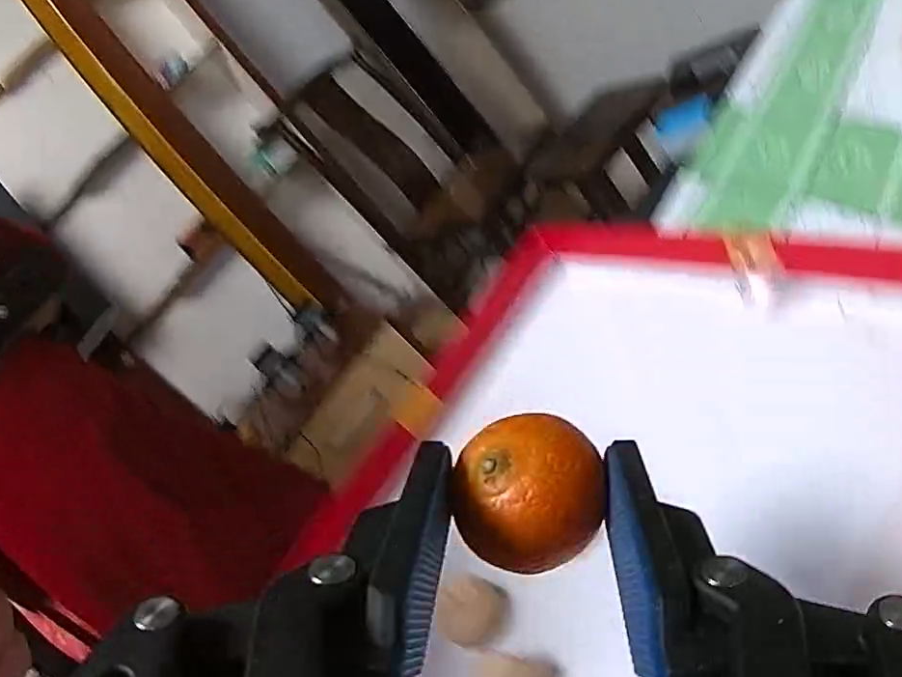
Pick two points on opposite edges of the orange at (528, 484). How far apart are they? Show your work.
Real size ≈ 3.1 cm
Edge pixels: (528, 413), (528, 573)
Apparent size = 573 - 413 = 160 px
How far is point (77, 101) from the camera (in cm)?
139.8
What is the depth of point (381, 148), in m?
1.58
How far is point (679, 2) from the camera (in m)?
1.41
